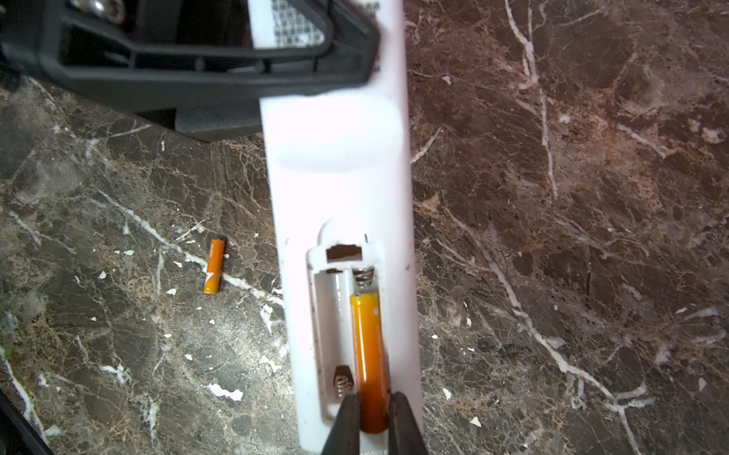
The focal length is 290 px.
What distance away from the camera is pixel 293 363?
101mm

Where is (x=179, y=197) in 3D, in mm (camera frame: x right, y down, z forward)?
(-167, -24, 265)

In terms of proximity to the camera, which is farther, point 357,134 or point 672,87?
point 672,87

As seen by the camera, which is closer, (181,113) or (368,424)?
(368,424)

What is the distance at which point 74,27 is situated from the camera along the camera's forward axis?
7.4 cm

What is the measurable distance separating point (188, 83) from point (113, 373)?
0.935 feet

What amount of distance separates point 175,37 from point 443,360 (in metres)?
0.230

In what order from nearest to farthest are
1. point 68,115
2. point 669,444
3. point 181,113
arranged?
point 181,113, point 669,444, point 68,115

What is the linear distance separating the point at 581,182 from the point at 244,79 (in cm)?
25.1

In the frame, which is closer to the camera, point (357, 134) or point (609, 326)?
point (357, 134)

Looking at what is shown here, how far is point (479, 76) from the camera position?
0.815ft

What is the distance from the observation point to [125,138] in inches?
11.06

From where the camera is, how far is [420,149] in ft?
0.804

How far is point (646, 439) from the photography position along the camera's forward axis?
192 millimetres

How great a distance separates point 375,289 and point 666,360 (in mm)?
251

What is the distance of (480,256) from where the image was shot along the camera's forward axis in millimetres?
226

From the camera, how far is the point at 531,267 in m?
0.220

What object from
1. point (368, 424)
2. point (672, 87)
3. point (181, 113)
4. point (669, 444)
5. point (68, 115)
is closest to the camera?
point (368, 424)

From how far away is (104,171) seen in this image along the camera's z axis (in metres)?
0.278

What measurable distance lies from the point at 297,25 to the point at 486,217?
0.626ft

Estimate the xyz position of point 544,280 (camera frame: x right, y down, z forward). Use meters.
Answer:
(0.141, 0.040, 0.217)

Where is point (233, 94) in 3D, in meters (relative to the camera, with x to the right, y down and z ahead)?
(-0.039, -0.037, 0.088)

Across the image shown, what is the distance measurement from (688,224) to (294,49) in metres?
0.299
